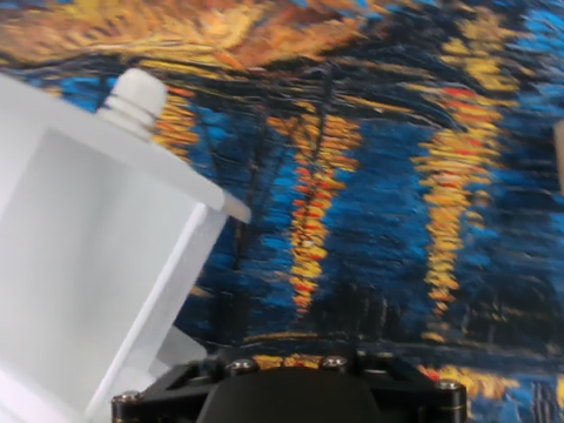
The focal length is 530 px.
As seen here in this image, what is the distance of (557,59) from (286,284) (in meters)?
0.296

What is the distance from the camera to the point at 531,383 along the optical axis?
0.425 m

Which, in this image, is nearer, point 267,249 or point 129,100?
point 129,100

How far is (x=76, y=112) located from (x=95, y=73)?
0.219m

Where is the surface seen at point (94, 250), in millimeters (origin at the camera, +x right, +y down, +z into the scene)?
(-128, 27, 366)

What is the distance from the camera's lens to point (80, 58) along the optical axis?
1.608 feet

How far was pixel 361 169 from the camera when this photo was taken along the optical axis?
45.3cm

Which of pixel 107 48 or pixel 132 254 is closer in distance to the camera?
pixel 132 254

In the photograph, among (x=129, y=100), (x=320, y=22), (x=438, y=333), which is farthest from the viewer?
(x=320, y=22)

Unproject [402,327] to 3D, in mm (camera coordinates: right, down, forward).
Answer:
(101, 97, 440)

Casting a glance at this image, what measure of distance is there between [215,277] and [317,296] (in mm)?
90

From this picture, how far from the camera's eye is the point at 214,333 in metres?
0.457

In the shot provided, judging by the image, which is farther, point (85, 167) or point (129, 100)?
point (85, 167)

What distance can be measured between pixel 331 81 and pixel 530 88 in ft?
0.546

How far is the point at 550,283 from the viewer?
0.430 meters

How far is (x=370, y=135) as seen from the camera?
1.495 feet

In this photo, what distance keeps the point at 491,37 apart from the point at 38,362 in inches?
17.10

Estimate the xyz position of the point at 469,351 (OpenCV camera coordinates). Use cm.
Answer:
(15.4, 11.5, 43.3)

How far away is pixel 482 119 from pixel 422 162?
0.062m

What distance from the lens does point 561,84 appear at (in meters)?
0.442

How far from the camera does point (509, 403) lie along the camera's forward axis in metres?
0.426

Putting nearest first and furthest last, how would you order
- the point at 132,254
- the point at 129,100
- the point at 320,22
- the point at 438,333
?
the point at 129,100 → the point at 132,254 → the point at 438,333 → the point at 320,22

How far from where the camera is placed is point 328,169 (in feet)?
1.494
